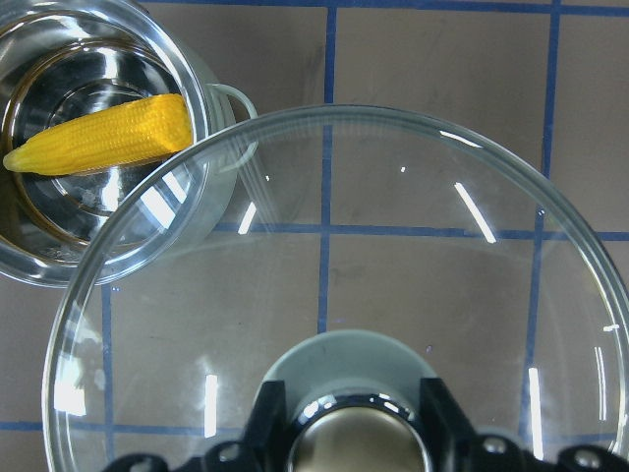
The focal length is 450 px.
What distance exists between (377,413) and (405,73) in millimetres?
421

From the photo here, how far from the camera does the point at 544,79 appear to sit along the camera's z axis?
481 mm

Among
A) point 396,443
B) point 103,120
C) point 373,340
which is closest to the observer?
point 396,443

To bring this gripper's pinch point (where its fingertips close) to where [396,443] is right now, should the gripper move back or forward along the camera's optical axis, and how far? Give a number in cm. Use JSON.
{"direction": "back", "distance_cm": 3.3}

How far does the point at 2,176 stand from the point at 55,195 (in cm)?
4.7

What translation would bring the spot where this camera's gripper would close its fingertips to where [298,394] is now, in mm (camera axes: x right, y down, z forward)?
(-18, -8, -15)

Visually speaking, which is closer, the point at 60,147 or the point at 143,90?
the point at 60,147

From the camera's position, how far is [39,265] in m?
0.386

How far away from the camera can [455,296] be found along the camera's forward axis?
1.618ft

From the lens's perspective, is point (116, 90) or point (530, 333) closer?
point (116, 90)

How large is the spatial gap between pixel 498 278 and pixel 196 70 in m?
0.364

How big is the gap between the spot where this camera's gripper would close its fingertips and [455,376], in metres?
0.378

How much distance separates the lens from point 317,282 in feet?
1.613

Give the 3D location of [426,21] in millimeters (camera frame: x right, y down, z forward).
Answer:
(110, -221, 474)

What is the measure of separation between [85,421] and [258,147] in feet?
0.483

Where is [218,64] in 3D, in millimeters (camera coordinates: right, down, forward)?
(-107, -178, 478)

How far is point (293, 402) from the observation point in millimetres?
144

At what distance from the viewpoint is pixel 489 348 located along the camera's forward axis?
494 millimetres

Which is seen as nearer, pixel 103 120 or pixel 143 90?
pixel 103 120

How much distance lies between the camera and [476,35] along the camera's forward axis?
0.476m

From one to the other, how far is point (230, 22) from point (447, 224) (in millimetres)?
311

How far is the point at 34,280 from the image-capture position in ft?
1.248

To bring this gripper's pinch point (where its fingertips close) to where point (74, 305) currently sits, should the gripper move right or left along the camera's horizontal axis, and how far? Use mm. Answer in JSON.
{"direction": "left", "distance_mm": 118}

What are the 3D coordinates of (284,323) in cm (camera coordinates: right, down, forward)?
(-3.8, 9.5, 48.1)

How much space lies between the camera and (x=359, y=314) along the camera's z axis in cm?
49.8

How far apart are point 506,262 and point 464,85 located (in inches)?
7.63

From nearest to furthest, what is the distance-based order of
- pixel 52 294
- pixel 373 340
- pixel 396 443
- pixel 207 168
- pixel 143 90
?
pixel 396 443 → pixel 373 340 → pixel 207 168 → pixel 143 90 → pixel 52 294
